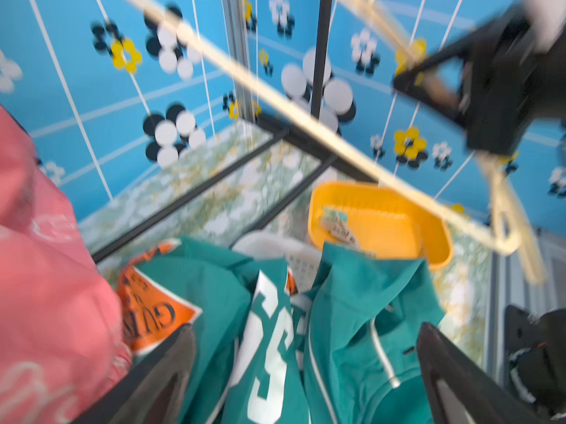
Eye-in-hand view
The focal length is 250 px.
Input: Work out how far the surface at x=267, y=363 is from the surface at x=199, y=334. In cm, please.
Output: 6
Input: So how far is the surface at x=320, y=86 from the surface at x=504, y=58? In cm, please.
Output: 45
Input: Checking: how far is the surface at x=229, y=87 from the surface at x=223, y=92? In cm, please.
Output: 2
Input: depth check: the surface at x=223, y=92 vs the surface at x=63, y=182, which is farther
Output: surface at x=223, y=92
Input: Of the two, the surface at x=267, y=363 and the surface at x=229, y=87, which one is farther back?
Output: surface at x=229, y=87
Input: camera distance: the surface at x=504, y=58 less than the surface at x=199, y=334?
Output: Yes.
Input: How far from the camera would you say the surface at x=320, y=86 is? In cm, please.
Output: 53
